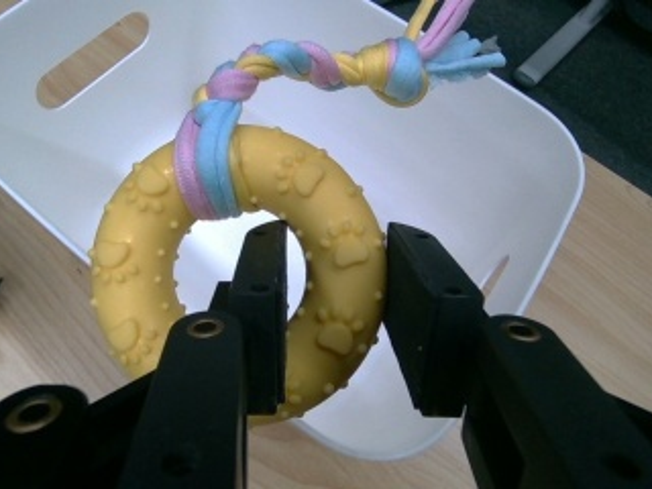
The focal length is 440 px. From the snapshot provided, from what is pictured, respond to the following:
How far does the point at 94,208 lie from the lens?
30.9 cm

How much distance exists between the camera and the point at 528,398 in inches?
2.27

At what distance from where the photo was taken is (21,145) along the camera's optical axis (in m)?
0.241

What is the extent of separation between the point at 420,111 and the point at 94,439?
0.792ft

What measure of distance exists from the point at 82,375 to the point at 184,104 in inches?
8.31

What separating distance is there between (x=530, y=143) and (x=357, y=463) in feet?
0.691

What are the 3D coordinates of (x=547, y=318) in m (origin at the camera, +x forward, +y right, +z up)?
(0.332, 0.161, -0.054)

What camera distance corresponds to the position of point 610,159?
4.007 ft

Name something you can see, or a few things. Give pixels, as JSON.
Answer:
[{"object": "toy", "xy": [318, 66]}]

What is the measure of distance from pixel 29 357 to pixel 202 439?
0.294m

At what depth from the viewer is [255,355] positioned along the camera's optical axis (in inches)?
3.00

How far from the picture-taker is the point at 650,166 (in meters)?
1.227

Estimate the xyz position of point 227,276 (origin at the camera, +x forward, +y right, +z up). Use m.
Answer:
(0.311, -0.070, -0.022)

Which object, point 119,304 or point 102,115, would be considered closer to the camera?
point 119,304

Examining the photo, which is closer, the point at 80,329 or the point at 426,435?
the point at 426,435

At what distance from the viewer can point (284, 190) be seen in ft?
0.306

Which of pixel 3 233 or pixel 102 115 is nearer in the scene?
pixel 102 115

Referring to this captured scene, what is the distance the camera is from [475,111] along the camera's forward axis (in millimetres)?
236
